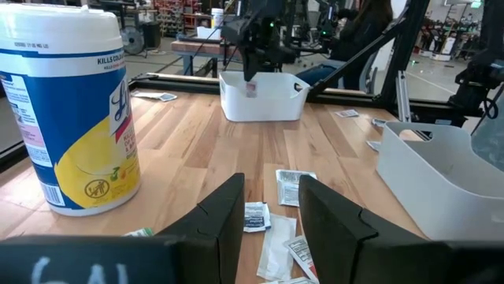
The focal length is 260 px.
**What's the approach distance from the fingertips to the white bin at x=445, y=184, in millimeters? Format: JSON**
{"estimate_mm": 144}

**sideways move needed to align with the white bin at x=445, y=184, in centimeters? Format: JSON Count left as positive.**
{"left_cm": -19.4}

